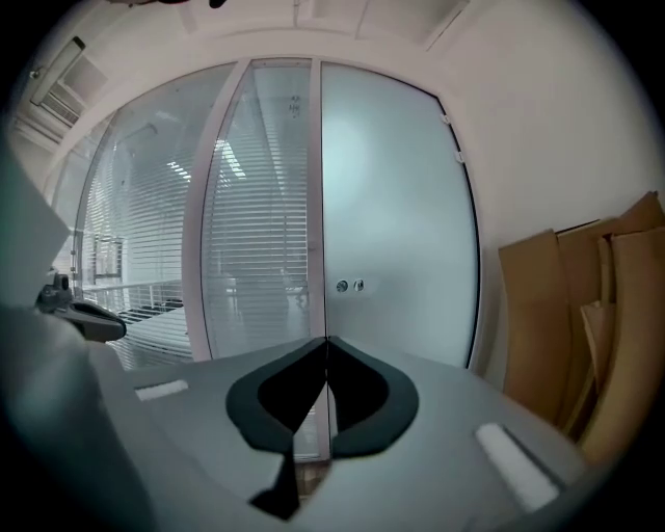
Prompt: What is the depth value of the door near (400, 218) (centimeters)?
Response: That's 57.5 cm.

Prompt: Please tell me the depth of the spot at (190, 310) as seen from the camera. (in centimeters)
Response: Roughly 41.6 cm.

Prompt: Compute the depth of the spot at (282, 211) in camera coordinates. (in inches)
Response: The depth is 19.5 in.

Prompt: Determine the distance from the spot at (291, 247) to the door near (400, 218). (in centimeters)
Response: Looks like 42.8 cm.

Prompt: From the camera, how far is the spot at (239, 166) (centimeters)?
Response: Somewhere near 46.6 cm.

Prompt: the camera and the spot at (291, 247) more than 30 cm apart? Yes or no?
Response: Yes

